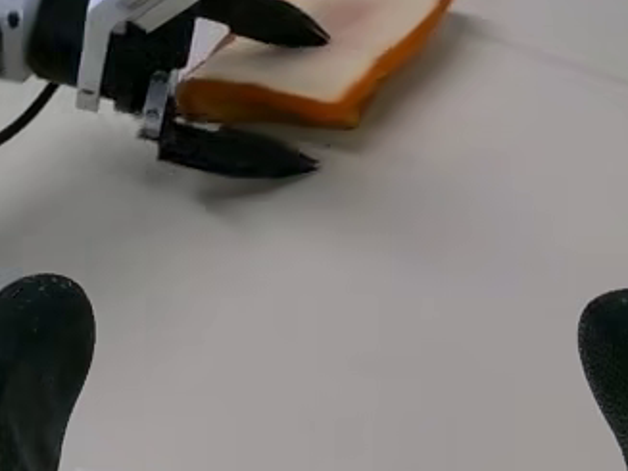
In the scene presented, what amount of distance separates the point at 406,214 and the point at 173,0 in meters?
0.130

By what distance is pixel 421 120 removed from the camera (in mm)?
370

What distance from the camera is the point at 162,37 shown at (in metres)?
0.332

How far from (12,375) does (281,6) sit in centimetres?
33.4

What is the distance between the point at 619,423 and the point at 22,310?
0.246 feet

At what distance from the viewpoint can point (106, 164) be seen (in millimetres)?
402

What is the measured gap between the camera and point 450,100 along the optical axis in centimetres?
37.6

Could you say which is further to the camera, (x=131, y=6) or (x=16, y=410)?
(x=131, y=6)

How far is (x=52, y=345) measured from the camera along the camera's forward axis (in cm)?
8.7

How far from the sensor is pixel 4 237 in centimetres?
37.8

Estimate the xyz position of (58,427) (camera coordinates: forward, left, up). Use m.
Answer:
(0.086, 0.030, -0.023)

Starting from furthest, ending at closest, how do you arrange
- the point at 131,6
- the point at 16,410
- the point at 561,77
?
the point at 561,77 > the point at 131,6 > the point at 16,410

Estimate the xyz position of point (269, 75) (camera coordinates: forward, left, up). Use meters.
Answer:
(0.379, 0.023, 0.078)

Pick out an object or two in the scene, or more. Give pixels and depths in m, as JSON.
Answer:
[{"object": "bread slice", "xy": [365, 22], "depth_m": 0.403}]

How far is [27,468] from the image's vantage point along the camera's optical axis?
75mm

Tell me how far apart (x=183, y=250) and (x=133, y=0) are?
10.7cm

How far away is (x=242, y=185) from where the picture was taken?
36.0cm
